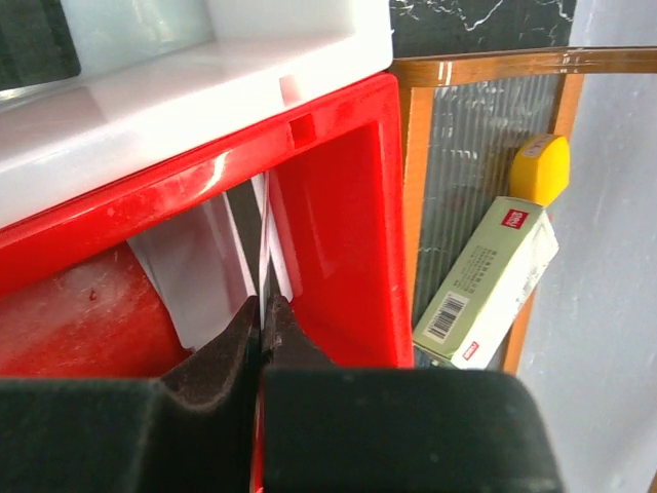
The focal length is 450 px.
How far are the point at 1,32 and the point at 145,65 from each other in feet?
0.130

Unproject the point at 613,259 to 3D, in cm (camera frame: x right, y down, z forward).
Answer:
(24.3, 1.1, 40.3)

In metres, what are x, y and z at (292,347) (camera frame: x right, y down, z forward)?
(-0.008, 0.021, 0.093)

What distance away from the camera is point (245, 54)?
0.115 meters

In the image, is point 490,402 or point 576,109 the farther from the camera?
point 576,109

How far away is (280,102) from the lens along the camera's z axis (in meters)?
0.099

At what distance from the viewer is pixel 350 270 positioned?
0.165m

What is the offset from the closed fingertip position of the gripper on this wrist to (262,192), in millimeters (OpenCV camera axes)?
(-6, -41, 35)

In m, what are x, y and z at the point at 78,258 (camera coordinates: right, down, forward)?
(-0.047, 0.002, 0.080)

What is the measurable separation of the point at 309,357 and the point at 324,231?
8.3 centimetres

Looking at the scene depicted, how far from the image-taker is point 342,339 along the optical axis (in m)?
0.191

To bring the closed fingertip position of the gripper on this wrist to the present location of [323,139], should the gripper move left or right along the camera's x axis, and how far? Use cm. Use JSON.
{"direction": "right", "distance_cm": 2.1}

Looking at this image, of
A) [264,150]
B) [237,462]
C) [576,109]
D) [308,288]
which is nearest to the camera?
[237,462]

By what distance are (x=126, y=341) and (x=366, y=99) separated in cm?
13.2

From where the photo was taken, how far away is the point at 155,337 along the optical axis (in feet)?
0.591

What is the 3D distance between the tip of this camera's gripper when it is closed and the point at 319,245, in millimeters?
37

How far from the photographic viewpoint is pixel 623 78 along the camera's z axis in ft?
1.140

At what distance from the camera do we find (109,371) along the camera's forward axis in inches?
6.72

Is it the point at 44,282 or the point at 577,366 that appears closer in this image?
the point at 44,282

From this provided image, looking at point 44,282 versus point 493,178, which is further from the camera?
point 493,178

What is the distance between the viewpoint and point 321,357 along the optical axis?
9.0 centimetres

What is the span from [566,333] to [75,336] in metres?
0.448

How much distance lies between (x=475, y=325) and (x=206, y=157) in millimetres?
222

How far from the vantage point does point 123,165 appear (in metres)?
0.080

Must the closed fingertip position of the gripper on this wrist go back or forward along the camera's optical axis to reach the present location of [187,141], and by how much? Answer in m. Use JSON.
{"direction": "back", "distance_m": 0.061}

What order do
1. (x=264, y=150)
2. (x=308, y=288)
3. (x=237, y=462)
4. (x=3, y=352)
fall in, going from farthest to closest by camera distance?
1. (x=308, y=288)
2. (x=3, y=352)
3. (x=264, y=150)
4. (x=237, y=462)

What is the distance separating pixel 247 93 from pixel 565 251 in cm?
41.2
